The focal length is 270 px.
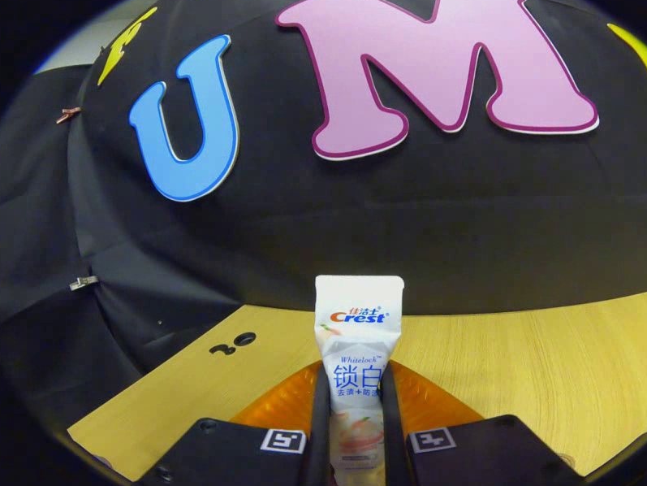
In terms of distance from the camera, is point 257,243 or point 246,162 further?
point 257,243

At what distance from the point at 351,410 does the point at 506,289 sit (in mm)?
360

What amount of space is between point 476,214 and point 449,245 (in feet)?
0.22

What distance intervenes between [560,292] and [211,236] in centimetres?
65.9

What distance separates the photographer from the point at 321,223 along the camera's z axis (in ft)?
1.29

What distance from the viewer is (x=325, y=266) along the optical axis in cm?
44.8

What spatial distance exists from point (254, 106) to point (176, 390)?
54.5cm

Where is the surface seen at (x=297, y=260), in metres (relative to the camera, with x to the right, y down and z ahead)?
(-0.046, 0.035, 0.461)

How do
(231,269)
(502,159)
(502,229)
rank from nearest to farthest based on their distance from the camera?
(502,159)
(502,229)
(231,269)

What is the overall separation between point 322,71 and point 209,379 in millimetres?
556

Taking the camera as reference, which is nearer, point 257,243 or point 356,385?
point 356,385

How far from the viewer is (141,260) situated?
60.1 cm

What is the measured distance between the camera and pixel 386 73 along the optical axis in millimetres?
236

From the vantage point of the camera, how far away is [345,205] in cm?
35.8

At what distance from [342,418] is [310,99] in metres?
0.36

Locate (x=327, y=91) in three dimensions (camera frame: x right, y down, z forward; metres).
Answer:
(-0.001, -0.211, 0.274)

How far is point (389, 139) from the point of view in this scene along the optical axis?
28.2cm

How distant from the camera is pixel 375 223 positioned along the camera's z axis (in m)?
0.36

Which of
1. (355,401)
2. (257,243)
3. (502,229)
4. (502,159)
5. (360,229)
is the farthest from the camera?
(257,243)

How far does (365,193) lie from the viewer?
33.7 centimetres

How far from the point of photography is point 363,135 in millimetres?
290

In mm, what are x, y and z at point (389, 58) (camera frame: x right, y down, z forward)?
(67, -241, 224)

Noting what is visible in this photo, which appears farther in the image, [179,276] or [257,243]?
[179,276]
